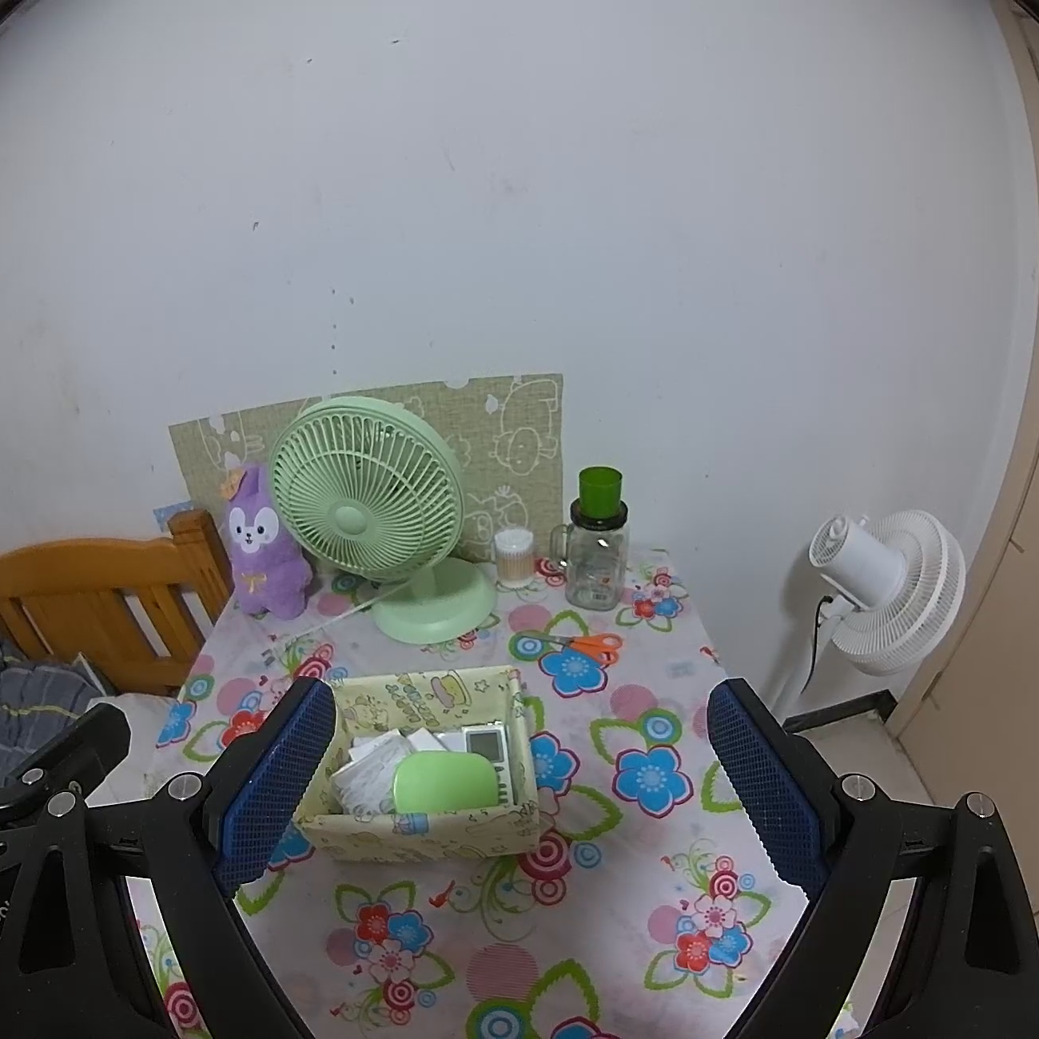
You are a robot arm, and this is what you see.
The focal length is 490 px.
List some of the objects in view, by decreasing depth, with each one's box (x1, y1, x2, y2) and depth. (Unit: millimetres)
cotton swab container: [493, 527, 535, 588], 669 mm
purple plush toy: [228, 465, 313, 619], 629 mm
white standing fan: [773, 510, 965, 721], 607 mm
glass jar: [550, 501, 629, 611], 606 mm
orange scissors: [539, 633, 623, 666], 593 mm
green cup: [579, 466, 623, 520], 562 mm
white calculator: [461, 723, 514, 806], 457 mm
patterned storage box: [294, 667, 540, 862], 456 mm
green desk fan: [269, 396, 496, 644], 446 mm
green plastic case: [393, 750, 498, 814], 379 mm

